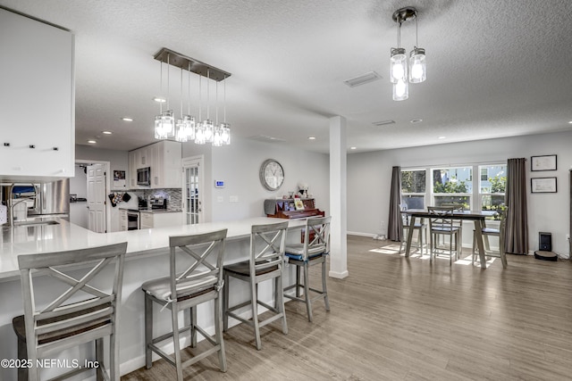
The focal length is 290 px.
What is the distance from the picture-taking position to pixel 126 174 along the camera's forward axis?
24.2 ft

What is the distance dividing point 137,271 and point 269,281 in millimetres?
1450

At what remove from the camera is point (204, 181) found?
5645mm

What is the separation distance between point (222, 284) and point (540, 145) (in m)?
6.58

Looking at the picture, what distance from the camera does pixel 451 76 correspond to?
9.02ft

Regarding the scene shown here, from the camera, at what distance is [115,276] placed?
5.01ft

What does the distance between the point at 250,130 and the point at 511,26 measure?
153 inches

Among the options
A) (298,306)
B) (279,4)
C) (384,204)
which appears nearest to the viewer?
(279,4)

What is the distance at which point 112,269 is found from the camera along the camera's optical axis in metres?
1.98

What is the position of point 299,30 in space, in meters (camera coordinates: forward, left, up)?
(1.96, -0.09, 1.08)

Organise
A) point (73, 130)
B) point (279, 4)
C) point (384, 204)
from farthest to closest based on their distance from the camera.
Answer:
point (384, 204), point (73, 130), point (279, 4)

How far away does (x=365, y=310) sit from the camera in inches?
123

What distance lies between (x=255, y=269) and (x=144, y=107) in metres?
2.62

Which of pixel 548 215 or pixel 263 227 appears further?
pixel 548 215

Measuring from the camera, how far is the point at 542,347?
7.84ft

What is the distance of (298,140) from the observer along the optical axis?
244 inches

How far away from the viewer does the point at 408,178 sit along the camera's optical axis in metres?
7.42

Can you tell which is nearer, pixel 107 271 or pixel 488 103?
pixel 107 271

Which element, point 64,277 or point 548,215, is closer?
point 64,277

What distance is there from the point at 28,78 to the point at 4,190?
3.14 meters

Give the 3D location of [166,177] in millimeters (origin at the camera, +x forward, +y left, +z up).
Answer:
(5973, 2455, 276)

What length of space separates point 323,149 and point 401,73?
596cm

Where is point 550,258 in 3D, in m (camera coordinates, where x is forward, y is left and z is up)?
(5.18, -4.73, -1.21)
